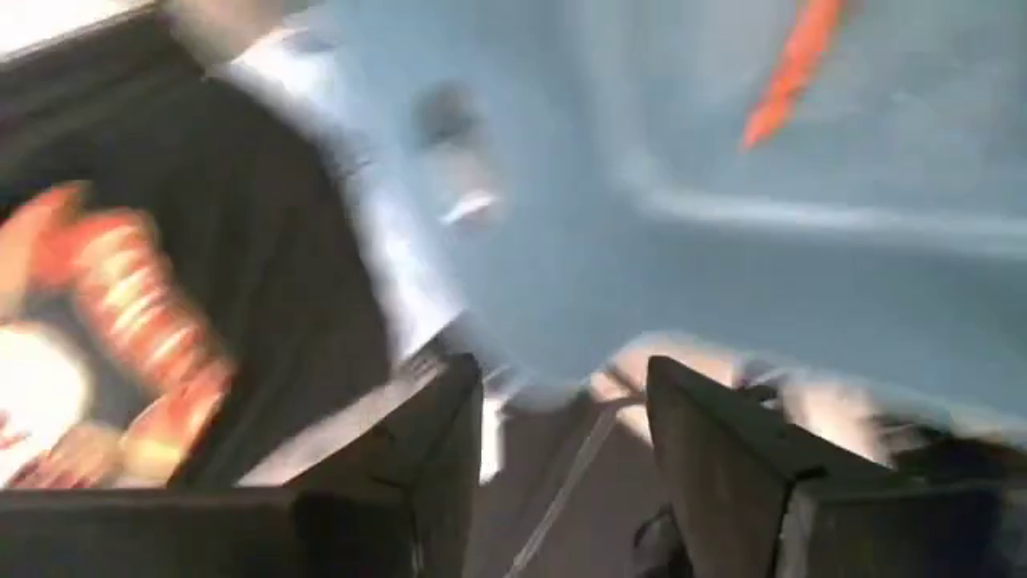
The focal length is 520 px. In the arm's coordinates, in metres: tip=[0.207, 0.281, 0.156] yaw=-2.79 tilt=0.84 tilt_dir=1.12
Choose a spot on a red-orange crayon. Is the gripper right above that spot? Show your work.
Red-orange crayon: at (790, 73)
Going straight down, the gripper lands at: (828, 72)
Offset right in the picture ≈ -0.012 m
Offset up in the picture ≈ -0.004 m
Picture right, in the arm's axes = (cos(yaw), sin(yaw)) = (cos(-2.79), sin(-2.79)) = (-0.939, -0.344)
Picture up, in the arm's axes = (-sin(yaw), cos(yaw)) = (0.344, -0.939)
Move = offset right × picture right + offset up × picture up = -0.012 × (-0.939, -0.344) + (-0.004) × (0.344, -0.939) = (0.010, 0.008) m
Target = tip + move = (0.207, 0.281) + (0.010, 0.008) = (0.217, 0.289) m
Length of the move = √(0.010² + 0.008²) = 0.013 m
Lined up (within 0.02 m)? 0.013 < 0.02, so yes
